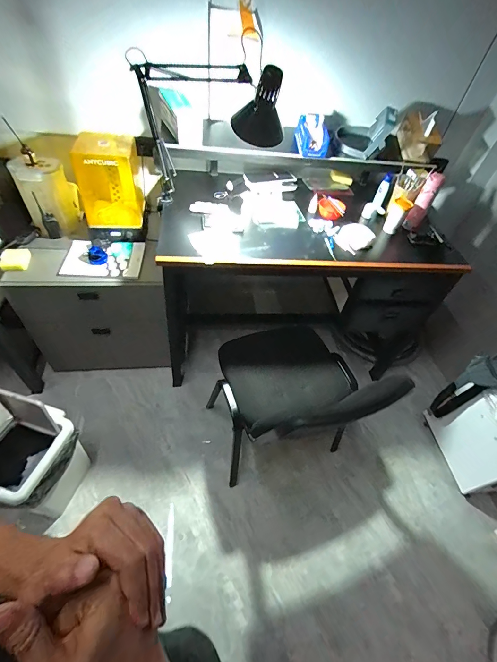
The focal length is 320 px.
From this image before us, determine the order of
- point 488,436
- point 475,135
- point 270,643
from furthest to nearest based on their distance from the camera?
1. point 475,135
2. point 488,436
3. point 270,643

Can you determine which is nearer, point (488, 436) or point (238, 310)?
point (488, 436)

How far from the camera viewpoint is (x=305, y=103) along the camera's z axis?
1523mm

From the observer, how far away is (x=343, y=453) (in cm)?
150.3

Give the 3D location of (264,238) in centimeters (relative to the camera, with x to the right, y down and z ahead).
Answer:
(6.3, -35.5, 122.8)

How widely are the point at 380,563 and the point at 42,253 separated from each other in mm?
1859

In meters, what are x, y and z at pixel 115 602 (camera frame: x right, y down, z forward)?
(-0.099, 0.203, 0.239)

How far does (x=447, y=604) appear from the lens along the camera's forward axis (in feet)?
4.006

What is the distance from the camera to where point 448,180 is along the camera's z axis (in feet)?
5.061

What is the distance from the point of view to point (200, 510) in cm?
130.4

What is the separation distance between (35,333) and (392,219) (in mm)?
1588

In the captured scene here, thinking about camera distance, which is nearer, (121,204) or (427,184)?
(427,184)

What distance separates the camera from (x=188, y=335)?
6.230ft

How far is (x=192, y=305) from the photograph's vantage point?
183.6 cm

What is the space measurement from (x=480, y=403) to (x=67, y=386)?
1848 millimetres

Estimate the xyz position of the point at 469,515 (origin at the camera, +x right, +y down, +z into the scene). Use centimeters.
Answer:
(94.5, 78.9, 136.2)

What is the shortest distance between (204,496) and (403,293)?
116.8 centimetres

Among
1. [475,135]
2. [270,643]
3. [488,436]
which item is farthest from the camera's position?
[475,135]

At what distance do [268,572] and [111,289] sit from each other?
125.2 centimetres

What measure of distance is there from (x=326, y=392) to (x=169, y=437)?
0.809 meters

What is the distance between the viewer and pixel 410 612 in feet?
3.704

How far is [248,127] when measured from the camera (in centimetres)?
91.7

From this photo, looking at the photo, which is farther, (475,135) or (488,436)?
(475,135)
